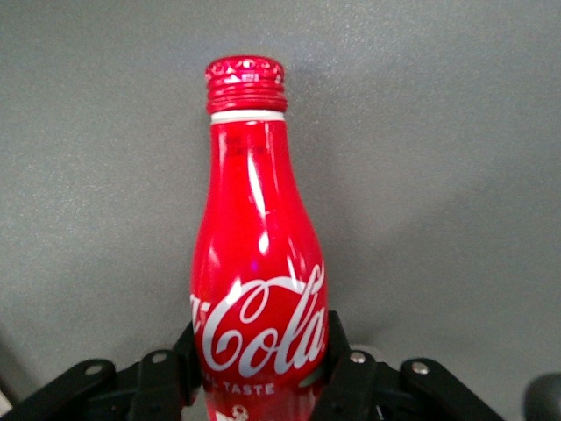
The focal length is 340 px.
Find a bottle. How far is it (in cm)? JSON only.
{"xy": [259, 282], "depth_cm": 10.6}
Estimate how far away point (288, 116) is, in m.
0.148
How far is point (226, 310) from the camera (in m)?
0.107
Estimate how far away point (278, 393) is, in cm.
11.1
